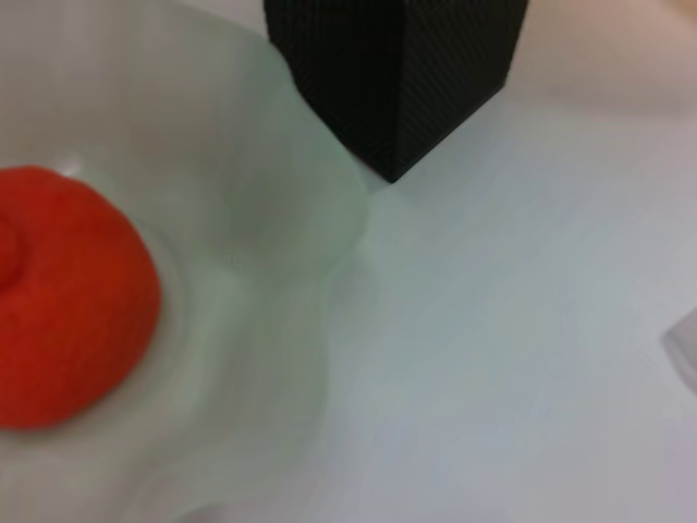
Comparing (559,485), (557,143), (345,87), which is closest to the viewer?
(559,485)

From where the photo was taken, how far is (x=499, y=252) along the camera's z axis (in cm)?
26.2

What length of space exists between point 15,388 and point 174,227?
0.290 feet

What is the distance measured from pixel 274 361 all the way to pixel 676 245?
0.161 meters

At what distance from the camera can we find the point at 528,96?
0.296 m

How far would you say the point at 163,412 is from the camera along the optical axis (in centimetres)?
23.6

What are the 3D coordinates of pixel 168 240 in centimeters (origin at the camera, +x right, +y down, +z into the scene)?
(-6.9, -1.0, 26.6)

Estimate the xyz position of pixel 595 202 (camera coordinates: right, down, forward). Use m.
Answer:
(0.103, -0.025, 0.271)

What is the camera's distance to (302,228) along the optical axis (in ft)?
0.798

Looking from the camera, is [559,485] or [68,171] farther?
[68,171]

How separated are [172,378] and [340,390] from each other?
0.061 metres

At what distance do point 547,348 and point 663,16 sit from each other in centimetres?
17.8

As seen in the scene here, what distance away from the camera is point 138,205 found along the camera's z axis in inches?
10.73

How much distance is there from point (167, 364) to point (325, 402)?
61mm

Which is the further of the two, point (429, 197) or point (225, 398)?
point (429, 197)

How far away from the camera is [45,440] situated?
234mm

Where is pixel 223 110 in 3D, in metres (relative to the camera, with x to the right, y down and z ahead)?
(-0.045, -0.059, 0.254)

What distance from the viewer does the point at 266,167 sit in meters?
0.251

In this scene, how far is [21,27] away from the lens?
0.831 ft

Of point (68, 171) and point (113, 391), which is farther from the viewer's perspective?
point (68, 171)

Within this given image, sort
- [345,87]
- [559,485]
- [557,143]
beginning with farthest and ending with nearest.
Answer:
[557,143]
[345,87]
[559,485]

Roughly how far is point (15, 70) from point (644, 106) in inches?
10.20

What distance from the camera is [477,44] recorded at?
0.237m
